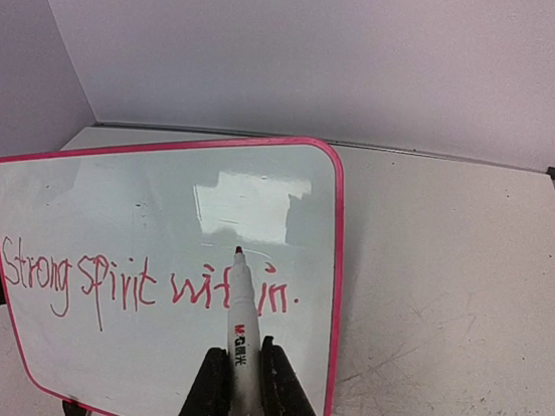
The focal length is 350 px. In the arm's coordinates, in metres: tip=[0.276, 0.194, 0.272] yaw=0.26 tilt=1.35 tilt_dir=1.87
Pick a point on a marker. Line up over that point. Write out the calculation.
Marker: pixel (244, 342)
Going straight down, the gripper lands: below the picture
Gap right in the picture: about 0.000 m
Gap up in the picture: about 0.003 m
Picture right, in the arm's axes = (cos(yaw), sin(yaw)) = (cos(0.26), sin(0.26)) = (0.966, 0.257)
Picture up, in the arm's axes = (-sin(yaw), cos(yaw)) = (-0.257, 0.966)
Move = gap right * picture right + gap up * picture up = 0.000 * (0.966, 0.257) + 0.003 * (-0.257, 0.966) = (-0.001, 0.003) m
New position = tip + move = (0.276, 0.194) + (-0.001, 0.003) = (0.275, 0.197) m
Length of the move = sqrt((-0.001)^2 + 0.003^2) = 0.003 m
Lined up to begin with (within 0.02 m)? 0.003 < 0.02, so yes
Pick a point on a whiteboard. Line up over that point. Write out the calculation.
Whiteboard: pixel (117, 239)
Going straight down, the gripper lands: below the picture
Gap right in the picture: about -0.128 m
Gap up in the picture: about 0.149 m
Picture right, in the arm's axes = (cos(yaw), sin(yaw)) = (cos(0.26), sin(0.26)) = (0.966, 0.257)
Picture up, in the arm's axes = (-sin(yaw), cos(yaw)) = (-0.257, 0.966)
Move = gap right * picture right + gap up * picture up = -0.128 * (0.966, 0.257) + 0.149 * (-0.257, 0.966) = (-0.162, 0.111) m
New position = tip + move = (0.276, 0.194) + (-0.162, 0.111) = (0.114, 0.305) m
Length of the move = sqrt((-0.162)^2 + 0.111^2) = 0.196 m
Lined up to begin with (within 0.02 m)? 0.196 >= 0.02, so no
